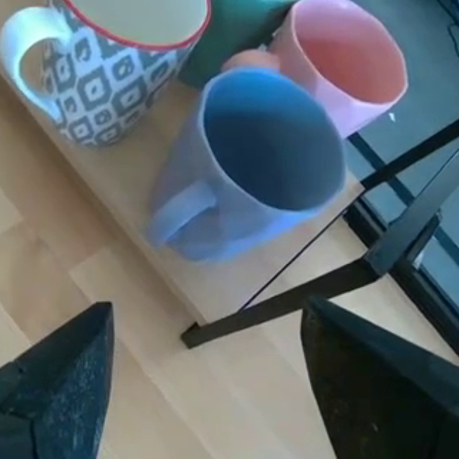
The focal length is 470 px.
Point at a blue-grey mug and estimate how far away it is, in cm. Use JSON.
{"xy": [253, 175], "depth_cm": 29.1}
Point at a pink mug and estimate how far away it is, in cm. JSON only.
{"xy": [334, 49], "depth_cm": 31.6}
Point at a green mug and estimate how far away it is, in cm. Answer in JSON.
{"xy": [248, 7], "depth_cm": 28.8}
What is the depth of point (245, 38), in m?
0.31
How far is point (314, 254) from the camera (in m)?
0.40
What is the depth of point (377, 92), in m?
0.30
